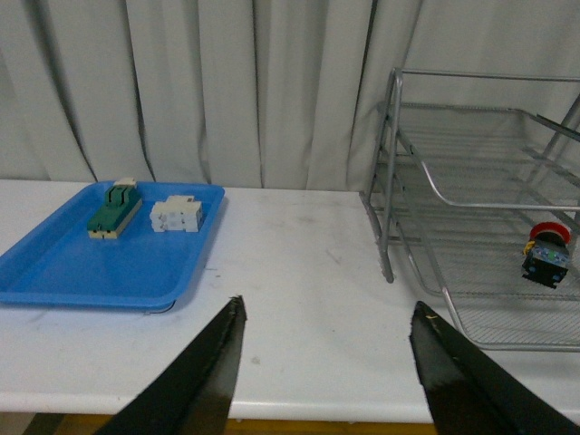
<question>From the camera, how far is the surface at x=431, y=378 (m)? Digits only.</question>
<answer>0.086</answer>
<question>Is the rack at x=390, y=181 further back in the scene than the surface at x=182, y=149? True or false?</question>
<answer>False</answer>
<question>Give me the direct distance from the surface at x=473, y=349 to the rack at x=390, y=181. Use m. Digits only.</question>
<answer>0.469</answer>
<question>For the log: distance between the surface at x=431, y=378 and the surface at x=217, y=71 (m)? Digits only.</question>
<answer>0.610</answer>
<question>Which one is closer to the lens, the surface at x=473, y=349 or the surface at x=214, y=178, in this image?</question>
<answer>surface at x=473, y=349</answer>
